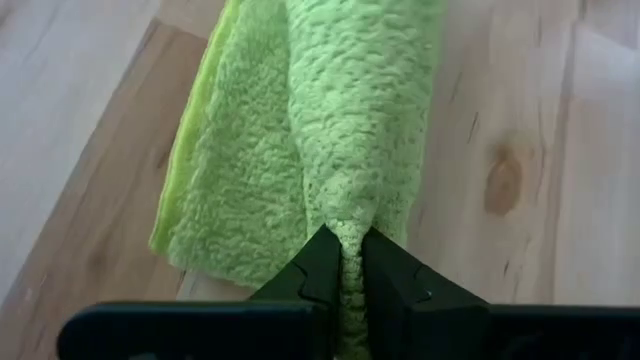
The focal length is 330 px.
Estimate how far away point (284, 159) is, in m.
0.104
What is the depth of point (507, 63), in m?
0.146
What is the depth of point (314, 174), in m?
0.096
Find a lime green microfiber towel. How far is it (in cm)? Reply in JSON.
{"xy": [296, 154], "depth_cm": 10.5}
